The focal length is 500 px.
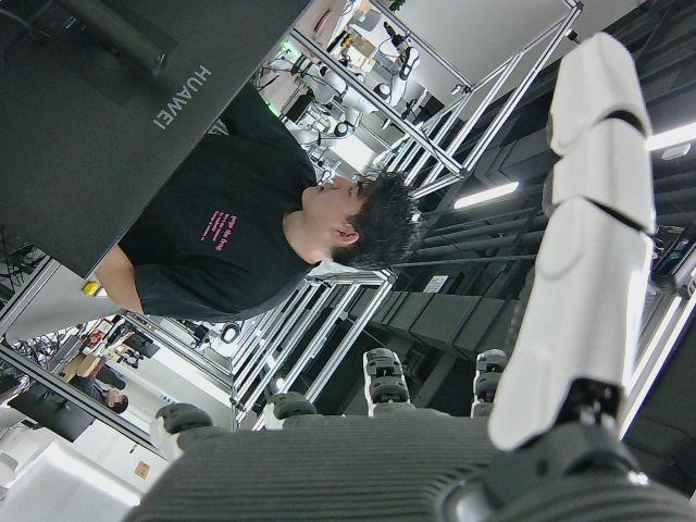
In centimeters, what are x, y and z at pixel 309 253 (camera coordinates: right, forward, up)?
(-8.3, 104.2, 2.2)

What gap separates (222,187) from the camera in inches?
39.45

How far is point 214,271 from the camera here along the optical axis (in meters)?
0.991

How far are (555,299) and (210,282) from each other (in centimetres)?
94.0

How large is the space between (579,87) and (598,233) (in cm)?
5.0

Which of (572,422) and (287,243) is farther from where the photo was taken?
(287,243)

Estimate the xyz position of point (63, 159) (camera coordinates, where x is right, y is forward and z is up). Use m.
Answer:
(-0.365, 0.643, 0.135)

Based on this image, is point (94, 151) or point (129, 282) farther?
point (129, 282)

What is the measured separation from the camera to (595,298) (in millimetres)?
94

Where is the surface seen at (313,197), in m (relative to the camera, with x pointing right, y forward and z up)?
(-0.072, 1.012, 0.135)

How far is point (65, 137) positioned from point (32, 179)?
0.068 meters

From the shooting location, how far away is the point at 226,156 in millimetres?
1016

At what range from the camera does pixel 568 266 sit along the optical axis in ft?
0.328

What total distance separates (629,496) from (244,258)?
3.159 feet

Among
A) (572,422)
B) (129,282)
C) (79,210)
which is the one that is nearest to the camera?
(572,422)

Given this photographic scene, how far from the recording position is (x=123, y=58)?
26.49 inches

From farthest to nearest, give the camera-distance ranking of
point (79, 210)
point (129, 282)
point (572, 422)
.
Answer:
1. point (129, 282)
2. point (79, 210)
3. point (572, 422)

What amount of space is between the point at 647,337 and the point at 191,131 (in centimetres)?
60.1

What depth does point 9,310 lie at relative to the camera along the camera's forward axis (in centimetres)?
185.2

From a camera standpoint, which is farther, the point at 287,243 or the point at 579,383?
the point at 287,243

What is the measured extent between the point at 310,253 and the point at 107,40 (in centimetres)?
54.3

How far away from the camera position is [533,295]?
10.6cm

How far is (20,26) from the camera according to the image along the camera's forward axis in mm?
663
